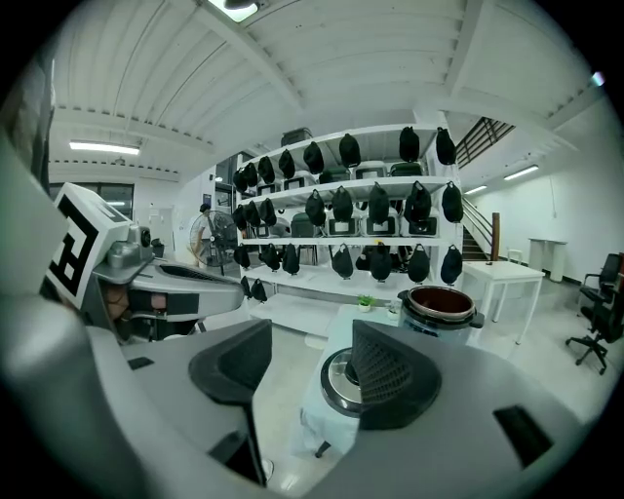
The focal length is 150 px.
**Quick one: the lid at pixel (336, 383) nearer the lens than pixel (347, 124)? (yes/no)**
yes

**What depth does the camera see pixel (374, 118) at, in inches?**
57.5in

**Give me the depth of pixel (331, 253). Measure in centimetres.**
259.2cm

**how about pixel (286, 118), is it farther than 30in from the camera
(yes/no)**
yes

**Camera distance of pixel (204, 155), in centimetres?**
223.9cm

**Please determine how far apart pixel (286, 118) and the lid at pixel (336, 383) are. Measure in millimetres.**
2585mm

